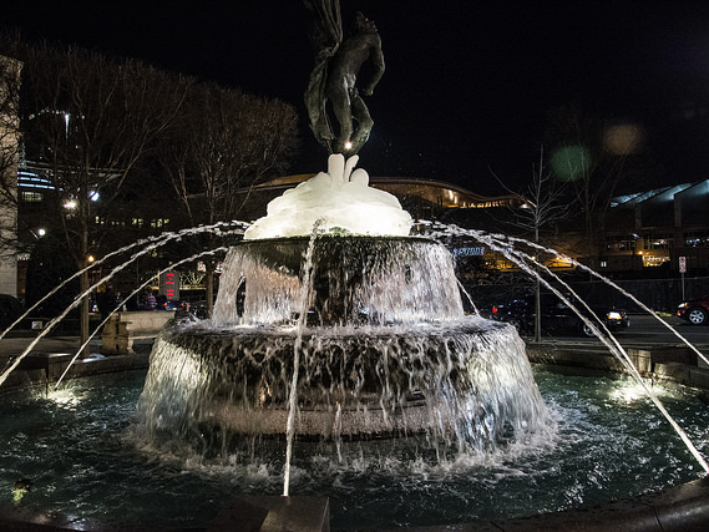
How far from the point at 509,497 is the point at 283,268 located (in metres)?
4.35

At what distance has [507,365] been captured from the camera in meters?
6.95

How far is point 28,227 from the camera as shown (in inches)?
763

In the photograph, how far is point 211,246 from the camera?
80.7 ft

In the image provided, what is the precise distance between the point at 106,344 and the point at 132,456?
8271 millimetres

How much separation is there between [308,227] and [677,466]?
218 inches

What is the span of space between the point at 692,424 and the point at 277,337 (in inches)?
196

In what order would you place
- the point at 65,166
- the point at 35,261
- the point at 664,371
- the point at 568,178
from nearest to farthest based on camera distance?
1. the point at 664,371
2. the point at 65,166
3. the point at 35,261
4. the point at 568,178

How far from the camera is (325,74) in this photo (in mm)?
9339

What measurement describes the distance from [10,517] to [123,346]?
36.1 feet

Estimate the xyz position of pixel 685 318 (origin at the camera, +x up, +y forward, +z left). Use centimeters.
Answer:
(-222, 2466, -1403)

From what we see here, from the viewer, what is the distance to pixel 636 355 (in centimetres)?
972

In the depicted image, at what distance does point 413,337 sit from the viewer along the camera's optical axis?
20.3ft

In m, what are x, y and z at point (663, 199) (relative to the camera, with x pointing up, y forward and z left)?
(7.29, 64.26, -34.12)

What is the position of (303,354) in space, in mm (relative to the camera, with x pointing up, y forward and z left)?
(-915, 5971, 529)

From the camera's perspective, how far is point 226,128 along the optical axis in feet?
73.4

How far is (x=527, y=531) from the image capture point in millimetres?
2982

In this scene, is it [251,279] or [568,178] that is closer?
[251,279]

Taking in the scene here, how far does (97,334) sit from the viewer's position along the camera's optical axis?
20345 millimetres

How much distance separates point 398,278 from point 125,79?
11.8 m

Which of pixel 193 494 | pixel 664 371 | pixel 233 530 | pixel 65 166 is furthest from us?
pixel 65 166

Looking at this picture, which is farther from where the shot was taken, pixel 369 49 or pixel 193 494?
pixel 369 49
